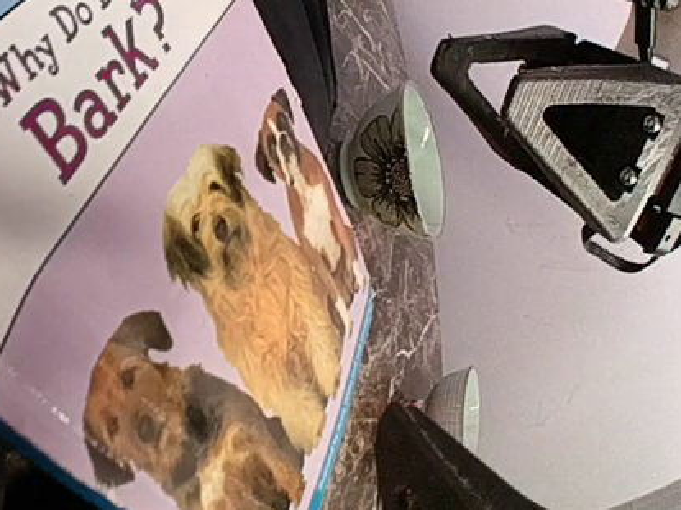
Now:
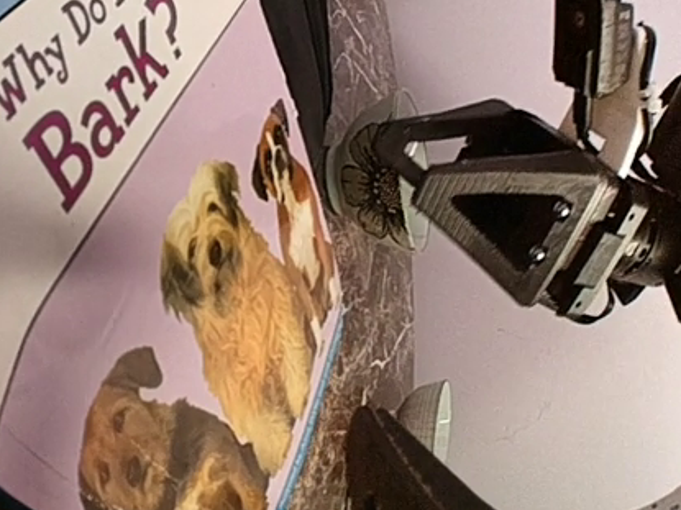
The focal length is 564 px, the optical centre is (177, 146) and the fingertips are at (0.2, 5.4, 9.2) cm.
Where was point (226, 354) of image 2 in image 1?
[242, 326]
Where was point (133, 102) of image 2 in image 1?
[124, 91]
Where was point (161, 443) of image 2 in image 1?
[176, 405]
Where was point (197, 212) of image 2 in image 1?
[198, 190]
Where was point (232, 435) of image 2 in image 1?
[256, 407]
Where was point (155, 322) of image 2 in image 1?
[160, 289]
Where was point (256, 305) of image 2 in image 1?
[271, 282]
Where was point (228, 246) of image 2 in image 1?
[235, 224]
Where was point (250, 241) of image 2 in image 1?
[258, 220]
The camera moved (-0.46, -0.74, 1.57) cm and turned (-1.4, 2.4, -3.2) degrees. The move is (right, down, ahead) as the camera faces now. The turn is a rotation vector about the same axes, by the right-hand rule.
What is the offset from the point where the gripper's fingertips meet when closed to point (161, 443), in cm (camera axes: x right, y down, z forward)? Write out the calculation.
In image 1: (176, 405)
Lens distortion: too large to triangulate
Depth by eye ~ 10.9 cm
Right of the camera ~ -0.3 cm
Down from the camera ~ 6.3 cm
From the fingertips = (right, down, depth) - fingertips = (-0.3, 6.3, 10.9) - (0.2, 5.4, 9.2) = (-0.5, 0.9, 1.7) cm
Is that point where the fingertips would close? maybe
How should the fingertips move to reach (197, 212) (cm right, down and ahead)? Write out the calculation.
In image 1: (198, 190)
Lens distortion: small
Without the rotation = (198, 190) rotated by (1.4, -2.4, 3.2) degrees = (172, 177)
Disparity in y = 177 - 212 = -35 px
Pixels from centre = 177 - 146 = 31 px
Depth = (focal length * move down - pixels from centre * move ahead) / disparity = (564 * (-0.74) - 31 * 1.57) / (-35) = (-417.36 - 48.67) / (-35) = -466.03 / (-35) = 13.3 cm
Right of the camera = (x - centre x) * depth / focal length = (197 - 177) * 13.3 / 564 = 0.5 cm
Down from the camera = (y - centre y) * depth / focal length = (212 - 146) * 13.3 / 564 = 1.6 cm
From the fingertips = (right, down, depth) - fingertips = (0.5, 1.6, 13.3) - (0.2, 5.4, 9.2) = (0.3, -3.8, 4.1) cm
Is that point where the fingertips would close? no
